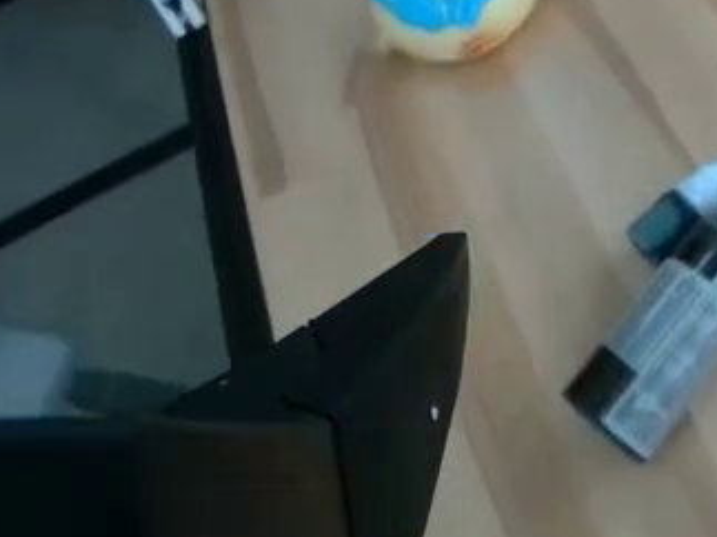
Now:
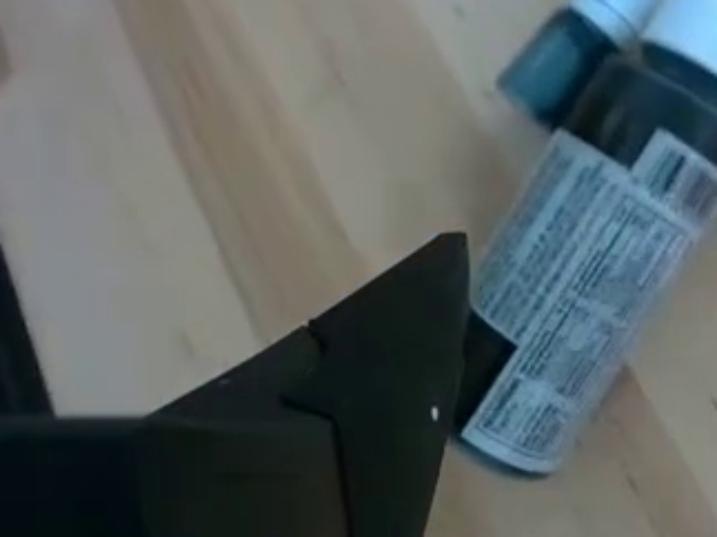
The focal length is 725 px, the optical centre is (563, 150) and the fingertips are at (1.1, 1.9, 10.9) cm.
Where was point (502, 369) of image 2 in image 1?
[629, 385]
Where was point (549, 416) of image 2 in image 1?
[652, 418]
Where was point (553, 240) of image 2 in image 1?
[665, 315]
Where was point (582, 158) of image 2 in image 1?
[683, 273]
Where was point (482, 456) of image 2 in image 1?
[612, 437]
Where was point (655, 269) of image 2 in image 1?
out of view
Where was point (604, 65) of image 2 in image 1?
[696, 225]
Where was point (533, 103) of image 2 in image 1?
[649, 243]
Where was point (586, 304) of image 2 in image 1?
[679, 355]
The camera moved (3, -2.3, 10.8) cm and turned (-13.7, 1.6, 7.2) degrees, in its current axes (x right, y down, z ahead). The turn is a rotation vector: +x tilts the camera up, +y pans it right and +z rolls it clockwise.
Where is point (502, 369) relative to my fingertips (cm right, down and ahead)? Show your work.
Same point in image 1: (629, 385)
Lens distortion: small
Without the rotation = (629, 385) rotated by (13.7, -1.6, -7.2) degrees = (623, 196)
Shift in y = 196 - 369 = -173 px
Pixels from centre = 196 - 150 = 46 px
Depth = (focal length * move down - pixels from centre * move ahead) / shift = (725 * (-2.3) - 46 * 10.8) / (-173) = (-1667.5 - 496.8) / (-173) = -2164.3 / (-173) = 12.5 cm
Right of the camera = (x - centre x) * depth / focal length = (502 - 563) * 12.5 / 725 = -1.1 cm
Down from the camera = (y - centre y) * depth / focal length = (369 - 150) * 12.5 / 725 = 3.8 cm
Offset = (right, down, depth) - fingertips = (-1.1, 3.8, 12.5) - (1.1, 1.9, 10.9) = (-2.2, 1.9, 1.6) cm
Would closing now pinch that exact spot? no
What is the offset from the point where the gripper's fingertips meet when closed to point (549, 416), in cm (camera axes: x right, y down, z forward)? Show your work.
Same point in image 1: (652, 418)
Lens distortion: small
Without the rotation = (652, 418) rotated by (13.7, -1.6, -7.2) degrees = (648, 223)
Shift in y = 223 - 416 = -193 px
Pixels from centre = 223 - 150 = 73 px
Depth = (focal length * move down - pixels from centre * move ahead) / shift = (725 * (-2.3) - 73 * 10.8) / (-193) = (-1667.5 - 788.4) / (-193) = -2455.9 / (-193) = 12.7 cm
Right of the camera = (x - centre x) * depth / focal length = (549 - 563) * 12.7 / 725 = -0.2 cm
Down from the camera = (y - centre y) * depth / focal length = (416 - 150) * 12.7 / 725 = 4.7 cm
Offset = (right, down, depth) - fingertips = (-0.2, 4.7, 12.7) - (1.1, 1.9, 10.9) = (-1.3, 2.8, 1.8) cm
Would closing now pinch that exact spot? no
